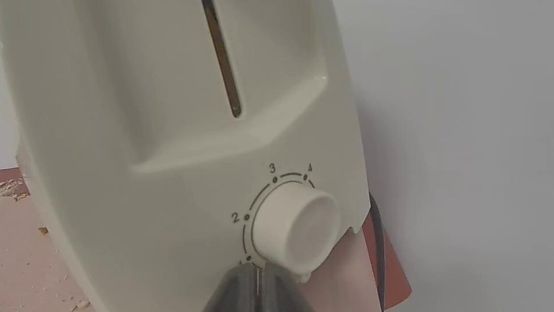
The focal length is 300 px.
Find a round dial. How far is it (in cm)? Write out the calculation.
Pixel: (297, 217)
Endpoints: (278, 263), (314, 188)
Apparent size = √((314 - 278)² + (263 - 188)²) = 83 px
Physical size ≈ 2.5 cm
Distance from the camera = focal length · physical size / apparent size = 300 · 2.5 / 83 = 9.0 cm
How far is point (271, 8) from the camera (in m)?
0.101
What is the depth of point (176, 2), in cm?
7.9
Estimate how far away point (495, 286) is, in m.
0.335
